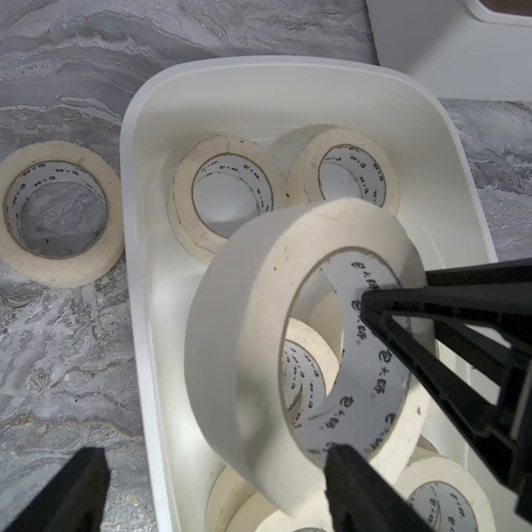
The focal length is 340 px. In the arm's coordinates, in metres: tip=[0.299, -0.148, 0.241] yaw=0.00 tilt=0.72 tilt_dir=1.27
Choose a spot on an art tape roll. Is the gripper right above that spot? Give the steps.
Art tape roll: pixel (43, 163)
Where the gripper would land: (163, 403)
Offset right in the image ≈ -0.101 m
Offset up in the image ≈ 0.177 m
Image right, in the arm's axes = (cos(yaw), sin(yaw)) = (cos(0.00), sin(0.00)) = (1.000, 0.000)
Image up, in the arm's axes = (-sin(yaw), cos(yaw)) = (0.000, 1.000)
Move = offset right × image right + offset up × image up = -0.101 × (1.000, 0.000) + 0.177 × (0.000, 1.000) = (-0.101, 0.177) m
Goal = tip + move = (0.299, -0.148) + (-0.101, 0.177) = (0.198, 0.029) m
Distance to move = √((-0.101)² + 0.177²) = 0.204 m
Lined up (within 0.02 m)? 0.204 ≥ 0.02, so no
